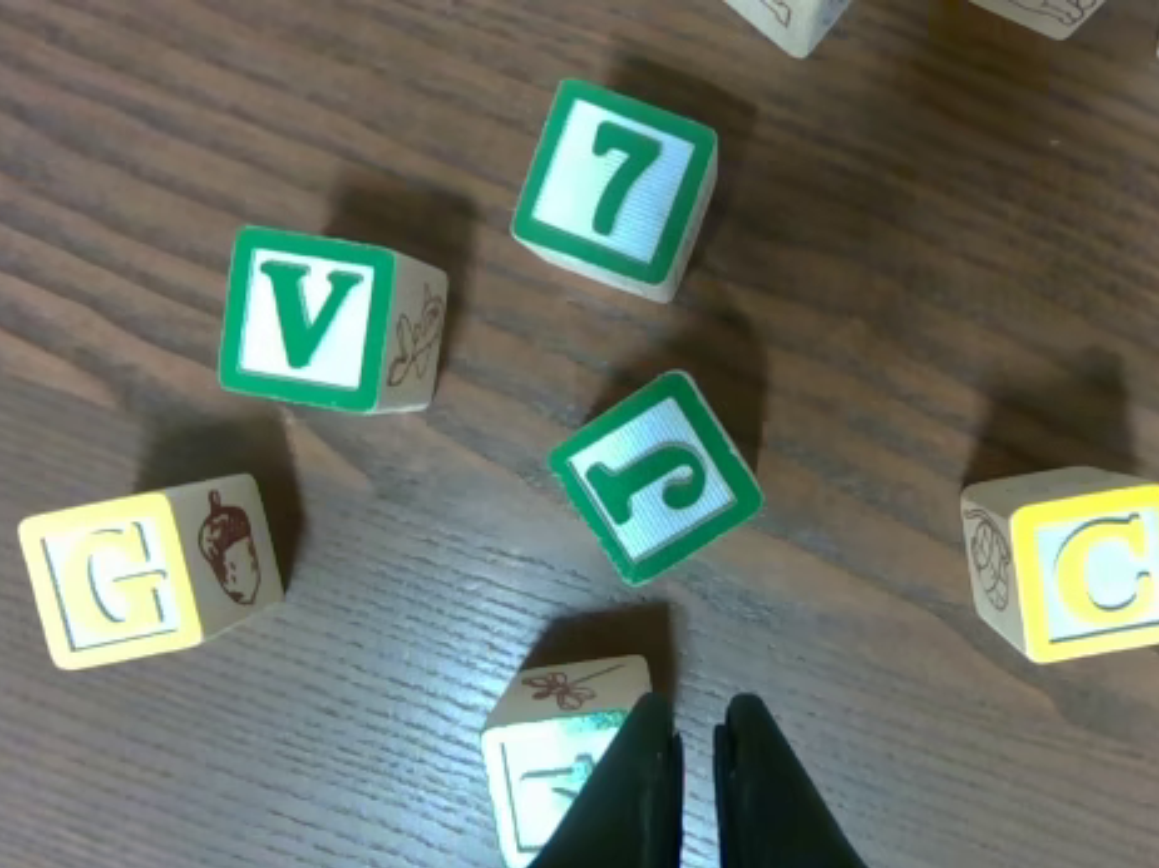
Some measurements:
the green-lettered block at pixel (x=650, y=467) width, estimated (millimeters)	29
the green-lettered cube at pixel (x=623, y=164) depth estimate (millimeters)	144
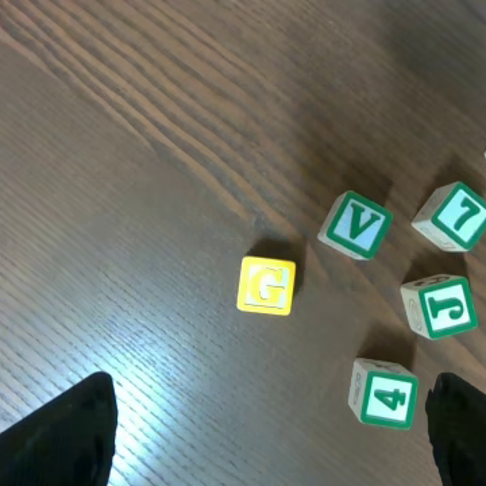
the yellow block at pixel (x=267, y=276) width, estimated (millimeters)	29
the green-lettered cube at pixel (x=384, y=385) depth estimate (millimeters)	247
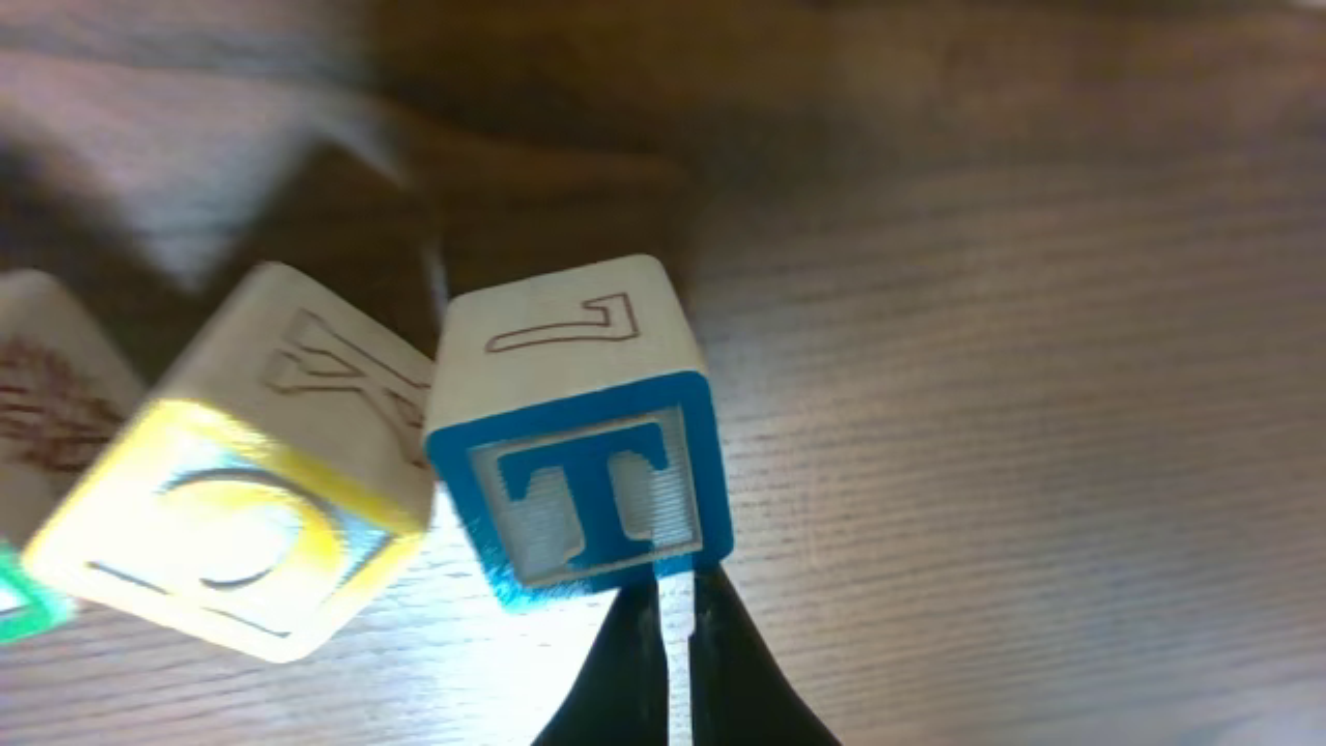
the half-hidden cube at pixel (x=572, y=432) width, estimated (millimeters)	30
the half-hidden cube at pixel (x=572, y=432) depth estimate (millimeters)	72
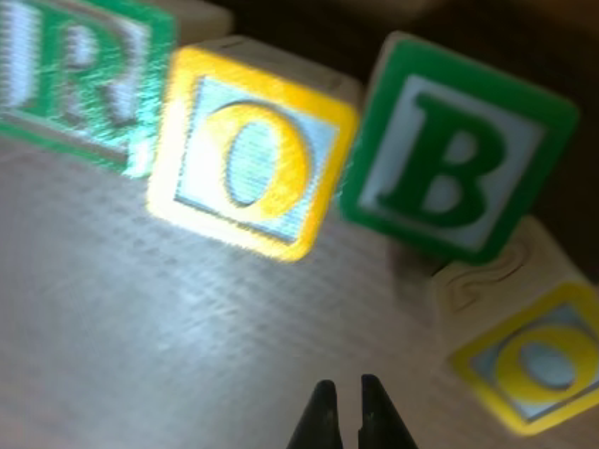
the green-lettered block at pixel (x=463, y=133) depth estimate (millimeters)	71
